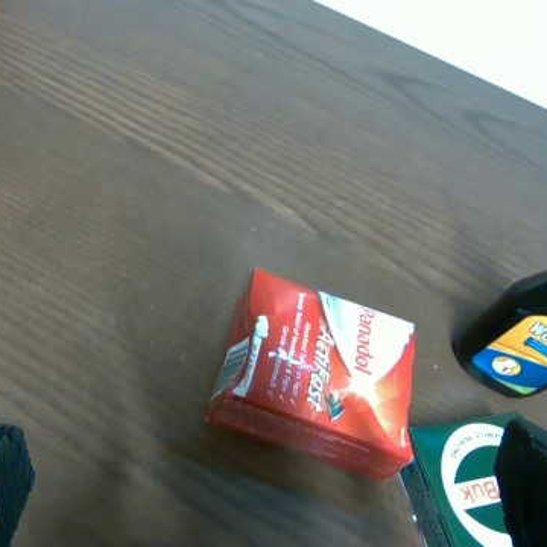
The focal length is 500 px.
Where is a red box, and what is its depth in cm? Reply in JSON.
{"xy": [316, 373], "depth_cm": 21.1}
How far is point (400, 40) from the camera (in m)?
0.54
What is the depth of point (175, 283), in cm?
26.1
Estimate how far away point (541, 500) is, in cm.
7.2
